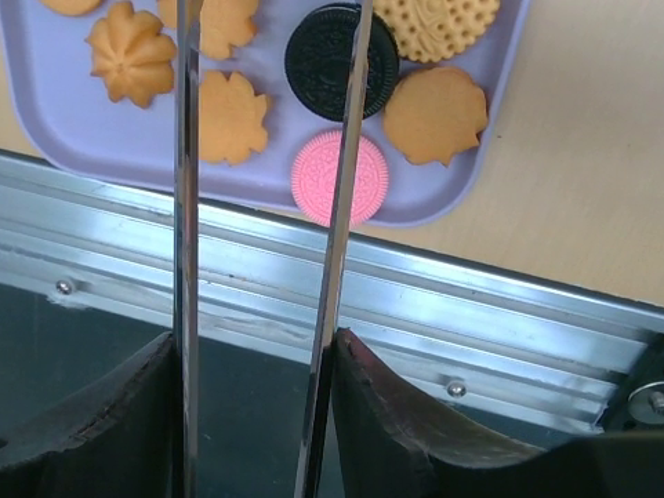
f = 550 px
end effector tip to the tray at (x=97, y=138) distance - 0.175 m
side shift to align with the orange cookie at (x=133, y=55) - left by 0.057 m
the orange cookie at (x=133, y=55) depth - 0.237 m
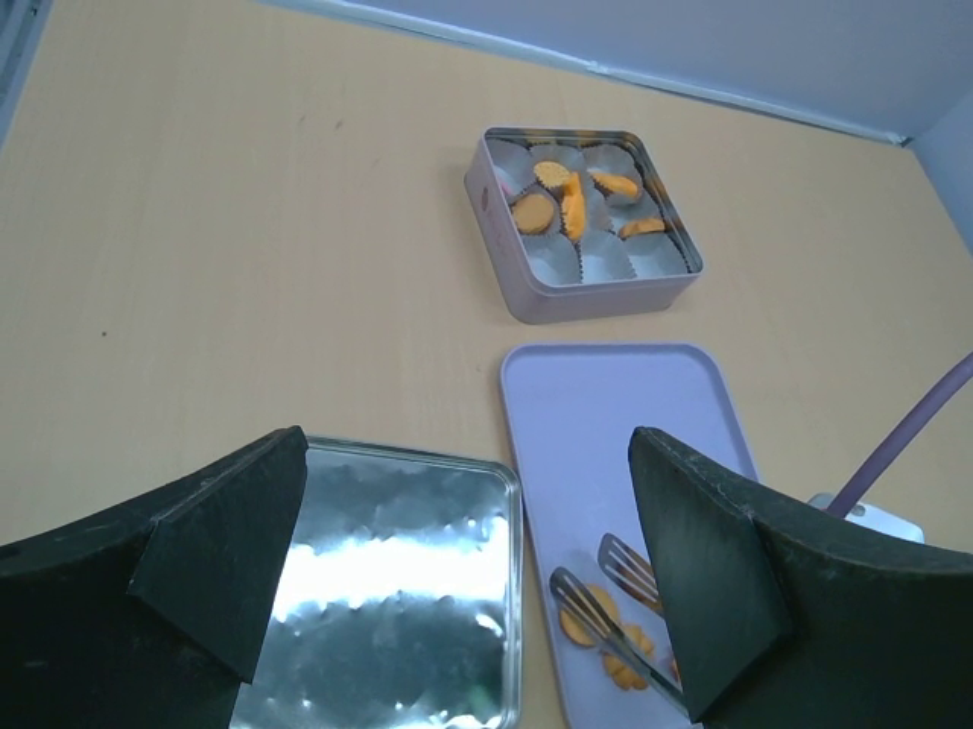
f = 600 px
end effector tip to the lavender tray at (x=575, y=398) distance - 0.360 m
side shift to align with the orange cookie at (x=532, y=211) - right by 0.046 m
the orange cookie at (x=532, y=211) depth - 0.548 m
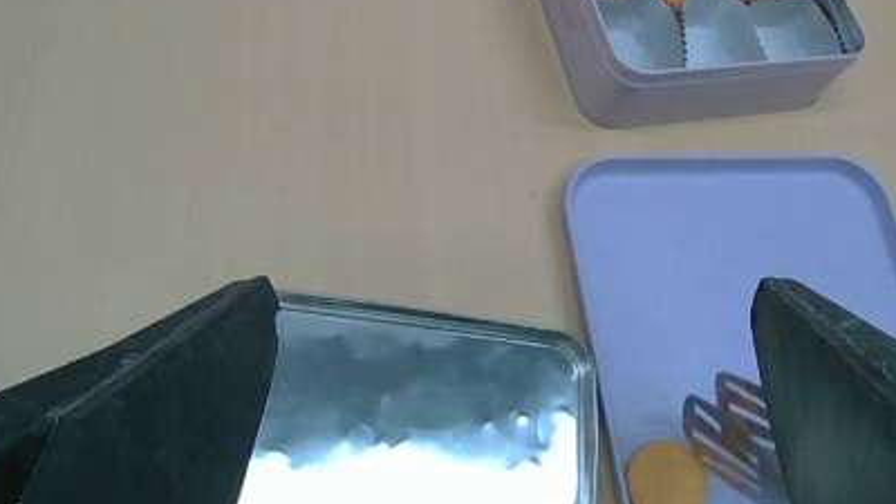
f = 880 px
end effector tip to the orange cookie at (x=664, y=471) distance - 0.314 m
